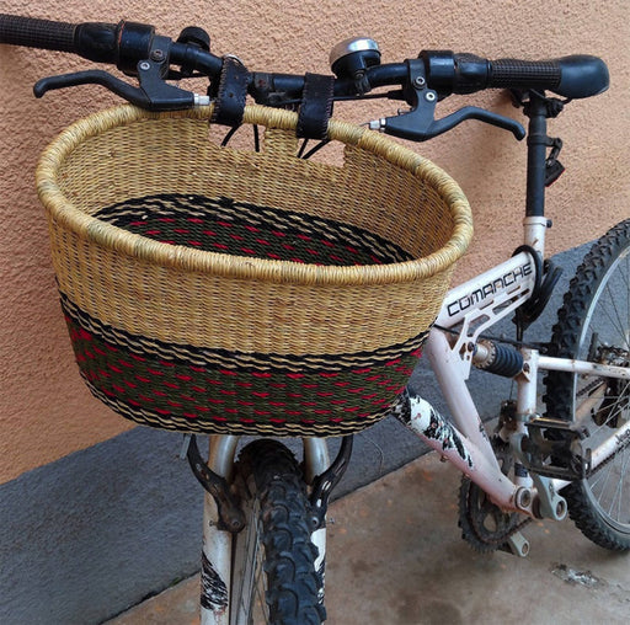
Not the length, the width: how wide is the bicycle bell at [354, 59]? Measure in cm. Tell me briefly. 5.2 cm or so.
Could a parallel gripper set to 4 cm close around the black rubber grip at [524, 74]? Yes.
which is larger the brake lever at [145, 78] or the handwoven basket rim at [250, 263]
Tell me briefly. The handwoven basket rim is the larger one.
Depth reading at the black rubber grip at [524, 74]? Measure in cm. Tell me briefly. That's 134.5 cm.
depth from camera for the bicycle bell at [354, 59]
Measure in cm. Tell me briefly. I'd say 119.3 cm.
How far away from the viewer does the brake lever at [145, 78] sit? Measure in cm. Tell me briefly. I'd estimate 113.0 cm.
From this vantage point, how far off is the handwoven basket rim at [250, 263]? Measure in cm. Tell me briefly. It's 94.4 cm away.
